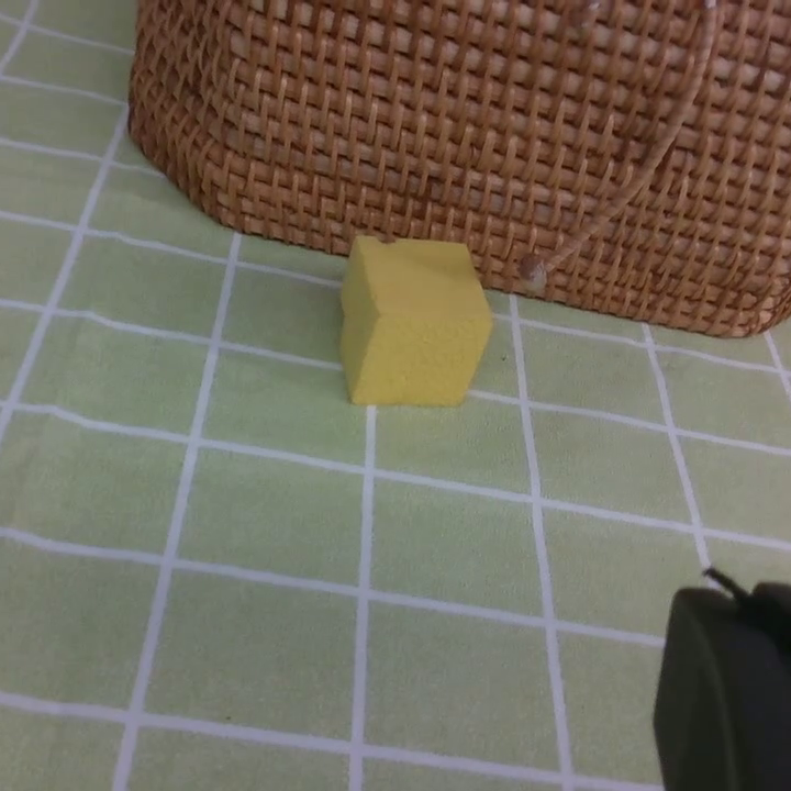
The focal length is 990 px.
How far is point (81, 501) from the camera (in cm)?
24.4
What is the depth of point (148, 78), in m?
0.33
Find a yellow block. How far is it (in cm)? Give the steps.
Location: (418, 320)
Edges: (414, 404), (418, 241)
Span in the image = √((418 - 414)² + (404 - 241)²) = 163 px
Real span ≈ 4.8 cm
Depth = focal length · real span / span in the image = 990 · 4.8 / 163 = 29.2 cm
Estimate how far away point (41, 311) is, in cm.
28.8
